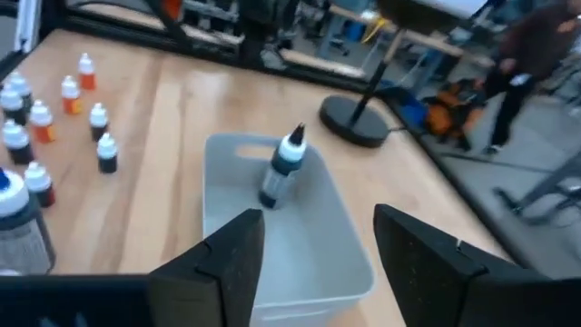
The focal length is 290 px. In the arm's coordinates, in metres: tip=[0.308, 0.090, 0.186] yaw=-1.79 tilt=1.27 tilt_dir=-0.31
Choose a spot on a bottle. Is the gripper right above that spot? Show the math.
Bottle: pixel (285, 163)
Spot straight below the gripper: below the image
Gap right in the image ≈ 0.016 m
Gap up in the image ≈ 0.178 m
Image right, in the arm's axes = (cos(yaw), sin(yaw)) = (cos(-1.79), sin(-1.79)) = (-0.217, -0.976)
Image up, in the arm's axes = (-sin(yaw), cos(yaw)) = (0.976, -0.217)
Move = gap right × image right + gap up × image up = 0.016 × (-0.217, -0.976) + 0.178 × (0.976, -0.217) = (0.170, -0.054) m
Target = tip + move = (0.308, 0.090) + (0.170, -0.054) = (0.478, 0.036) m
Length of the move = √(0.170² + (-0.054)²) = 0.178 m
Lined up (within 0.02 m)? 0.178 ≥ 0.02, so no
